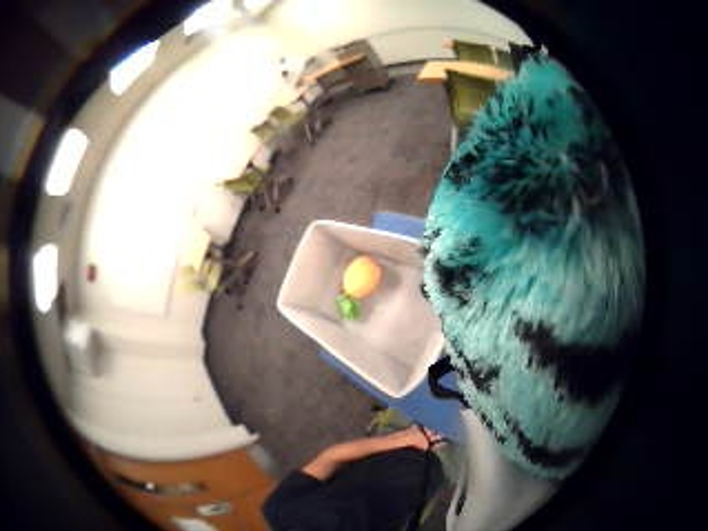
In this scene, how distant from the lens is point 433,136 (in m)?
1.32

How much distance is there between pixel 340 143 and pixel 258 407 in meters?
3.12

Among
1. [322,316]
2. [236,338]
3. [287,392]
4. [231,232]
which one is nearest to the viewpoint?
[322,316]

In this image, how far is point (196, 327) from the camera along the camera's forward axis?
195.4 cm

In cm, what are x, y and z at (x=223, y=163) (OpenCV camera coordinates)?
(-183.3, -151.4, 176.1)

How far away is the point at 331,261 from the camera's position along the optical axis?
477mm

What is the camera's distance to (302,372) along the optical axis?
1.24m

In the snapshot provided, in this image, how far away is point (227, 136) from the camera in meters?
1.66

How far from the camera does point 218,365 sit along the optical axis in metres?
1.66

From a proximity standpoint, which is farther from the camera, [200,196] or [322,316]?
[200,196]

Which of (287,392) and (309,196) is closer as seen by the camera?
(287,392)

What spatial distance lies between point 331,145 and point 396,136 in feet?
2.70

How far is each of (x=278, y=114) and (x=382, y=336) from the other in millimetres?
2644

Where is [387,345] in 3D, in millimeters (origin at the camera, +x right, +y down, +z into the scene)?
(80, 179, 376)

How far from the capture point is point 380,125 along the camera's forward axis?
1.63 meters

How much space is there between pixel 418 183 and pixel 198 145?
2.77 metres

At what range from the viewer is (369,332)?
1.335 ft

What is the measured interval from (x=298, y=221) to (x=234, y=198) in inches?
55.04

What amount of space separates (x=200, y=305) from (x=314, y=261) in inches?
110.72

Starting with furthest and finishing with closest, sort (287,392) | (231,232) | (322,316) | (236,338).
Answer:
(231,232)
(236,338)
(287,392)
(322,316)

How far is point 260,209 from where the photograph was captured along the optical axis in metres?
2.07

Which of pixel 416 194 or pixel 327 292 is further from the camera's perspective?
pixel 416 194

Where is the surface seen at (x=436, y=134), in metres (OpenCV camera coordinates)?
(0.846, -1.197, 1.318)
